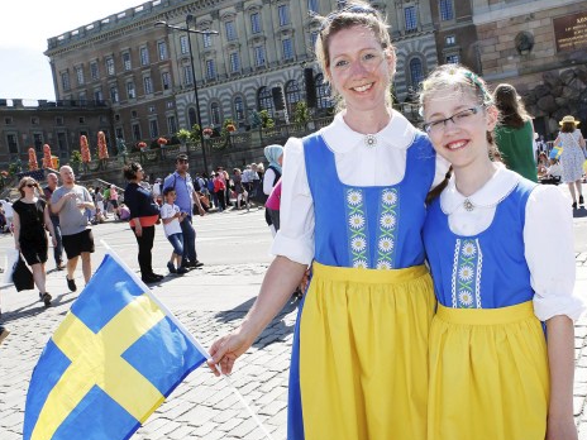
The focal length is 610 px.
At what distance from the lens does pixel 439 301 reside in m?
2.02

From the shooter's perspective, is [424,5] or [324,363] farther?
[424,5]

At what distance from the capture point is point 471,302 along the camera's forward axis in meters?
1.91

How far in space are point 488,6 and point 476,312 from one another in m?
27.9

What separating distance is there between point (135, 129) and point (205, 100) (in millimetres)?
10016

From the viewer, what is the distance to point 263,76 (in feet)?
169

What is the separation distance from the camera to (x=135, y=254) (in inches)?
557

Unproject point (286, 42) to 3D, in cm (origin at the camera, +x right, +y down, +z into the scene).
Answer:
(-54, -1452, 5013)

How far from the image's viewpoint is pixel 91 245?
9166 millimetres

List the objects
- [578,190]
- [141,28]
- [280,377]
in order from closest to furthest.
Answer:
[280,377] < [578,190] < [141,28]

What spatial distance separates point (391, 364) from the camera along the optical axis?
1.99 m

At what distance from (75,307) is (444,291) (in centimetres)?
138

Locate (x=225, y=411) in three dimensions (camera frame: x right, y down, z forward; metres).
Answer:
(-0.46, 1.32, 4.19)

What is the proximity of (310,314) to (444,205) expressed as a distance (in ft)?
1.97

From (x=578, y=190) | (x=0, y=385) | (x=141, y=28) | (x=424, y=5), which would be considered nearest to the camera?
(x=0, y=385)

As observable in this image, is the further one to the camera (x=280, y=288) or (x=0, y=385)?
(x=0, y=385)

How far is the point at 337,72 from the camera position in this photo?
85.9 inches

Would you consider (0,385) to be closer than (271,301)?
No

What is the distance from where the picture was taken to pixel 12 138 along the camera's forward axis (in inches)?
2251

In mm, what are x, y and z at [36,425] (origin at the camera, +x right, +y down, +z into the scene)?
(-931, 745, 2238)

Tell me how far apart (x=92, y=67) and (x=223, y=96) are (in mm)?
18068

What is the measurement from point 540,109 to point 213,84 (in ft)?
111

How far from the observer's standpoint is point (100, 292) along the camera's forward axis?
92.4 inches
